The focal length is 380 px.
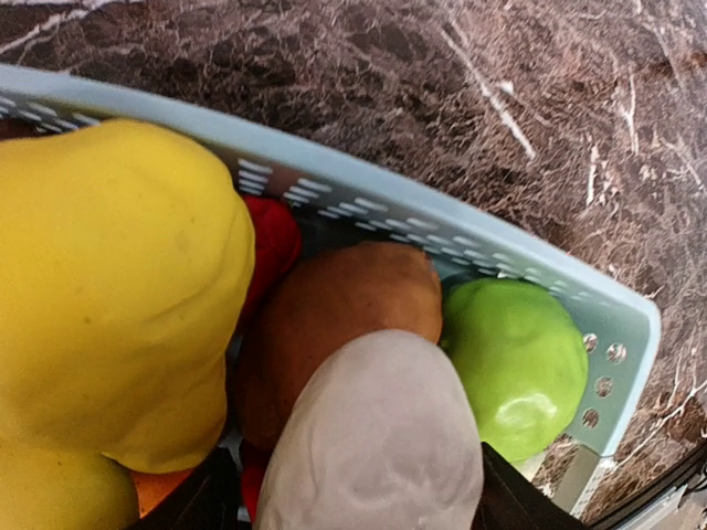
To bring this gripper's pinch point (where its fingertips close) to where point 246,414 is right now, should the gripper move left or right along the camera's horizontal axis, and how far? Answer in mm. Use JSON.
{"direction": "left", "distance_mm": 33}

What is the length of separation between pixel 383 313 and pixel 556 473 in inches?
9.73

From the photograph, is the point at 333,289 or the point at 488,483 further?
the point at 333,289

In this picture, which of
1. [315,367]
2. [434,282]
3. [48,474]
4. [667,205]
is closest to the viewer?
[48,474]

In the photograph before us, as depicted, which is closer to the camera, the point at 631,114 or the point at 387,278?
the point at 387,278

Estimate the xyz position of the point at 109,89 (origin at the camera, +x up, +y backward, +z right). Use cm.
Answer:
(3.7, -6.3, -4.9)

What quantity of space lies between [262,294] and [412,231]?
0.163ft

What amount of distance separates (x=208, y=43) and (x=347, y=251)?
4.42 inches

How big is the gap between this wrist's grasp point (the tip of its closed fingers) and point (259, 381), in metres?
0.037

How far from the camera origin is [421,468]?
0.057m

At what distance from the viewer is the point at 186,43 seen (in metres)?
0.135

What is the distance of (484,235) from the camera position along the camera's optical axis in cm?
9.2

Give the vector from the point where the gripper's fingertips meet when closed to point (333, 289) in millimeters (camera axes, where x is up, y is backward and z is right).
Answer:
(48, -13, -5)

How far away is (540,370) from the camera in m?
0.110

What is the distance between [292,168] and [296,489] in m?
0.065

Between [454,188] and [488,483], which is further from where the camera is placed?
[454,188]

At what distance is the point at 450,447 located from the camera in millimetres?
62

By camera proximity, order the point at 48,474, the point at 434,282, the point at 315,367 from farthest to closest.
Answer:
the point at 434,282, the point at 315,367, the point at 48,474

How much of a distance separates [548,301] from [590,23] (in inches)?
8.57

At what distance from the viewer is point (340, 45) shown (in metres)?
0.152

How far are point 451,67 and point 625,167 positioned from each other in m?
0.152

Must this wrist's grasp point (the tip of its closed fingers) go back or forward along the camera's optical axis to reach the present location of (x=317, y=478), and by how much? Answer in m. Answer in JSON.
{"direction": "back", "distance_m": 0.033}

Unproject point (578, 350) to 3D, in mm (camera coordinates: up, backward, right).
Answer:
(-31, -120, 87)

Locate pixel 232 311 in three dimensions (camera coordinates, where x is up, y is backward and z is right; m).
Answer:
(-0.008, -0.063, -0.019)

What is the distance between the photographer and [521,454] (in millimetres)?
118

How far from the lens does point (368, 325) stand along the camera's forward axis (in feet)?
0.330

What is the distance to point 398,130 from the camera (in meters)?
0.164
